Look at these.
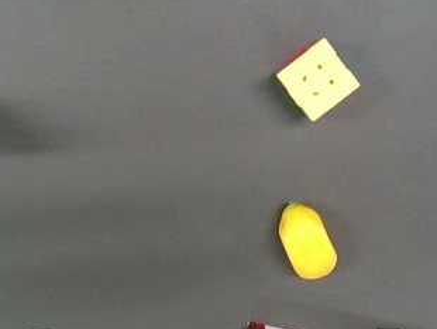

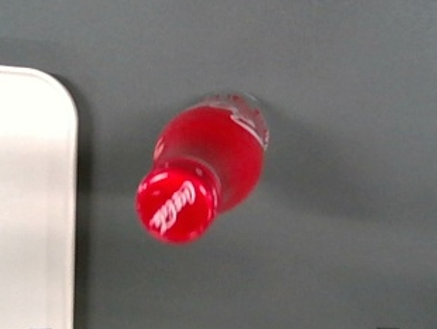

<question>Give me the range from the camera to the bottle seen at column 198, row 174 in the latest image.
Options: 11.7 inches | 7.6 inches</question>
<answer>7.6 inches</answer>
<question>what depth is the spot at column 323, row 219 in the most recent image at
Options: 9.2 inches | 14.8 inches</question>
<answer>14.8 inches</answer>
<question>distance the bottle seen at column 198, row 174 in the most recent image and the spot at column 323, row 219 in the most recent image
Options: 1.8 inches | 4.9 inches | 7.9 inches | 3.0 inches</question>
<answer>7.9 inches</answer>
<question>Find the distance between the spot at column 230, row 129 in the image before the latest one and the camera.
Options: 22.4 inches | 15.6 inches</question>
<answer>22.4 inches</answer>
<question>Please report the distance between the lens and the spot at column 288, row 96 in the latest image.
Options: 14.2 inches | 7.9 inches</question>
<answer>14.2 inches</answer>
